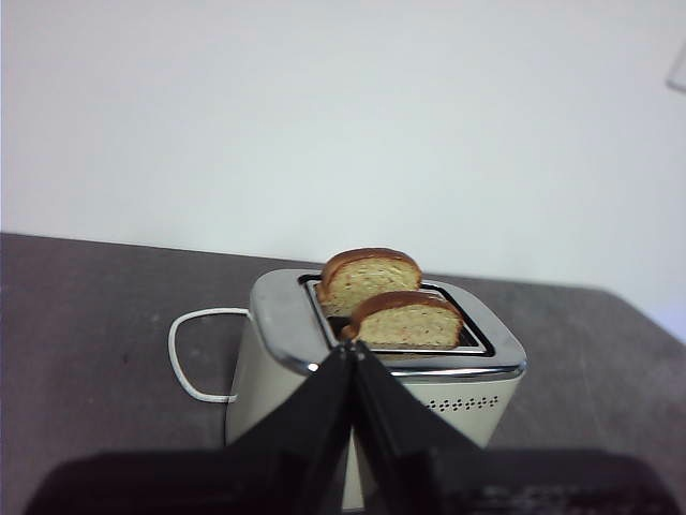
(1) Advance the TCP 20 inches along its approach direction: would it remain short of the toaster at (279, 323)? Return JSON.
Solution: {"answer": false}
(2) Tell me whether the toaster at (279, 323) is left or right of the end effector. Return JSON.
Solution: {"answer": "left"}
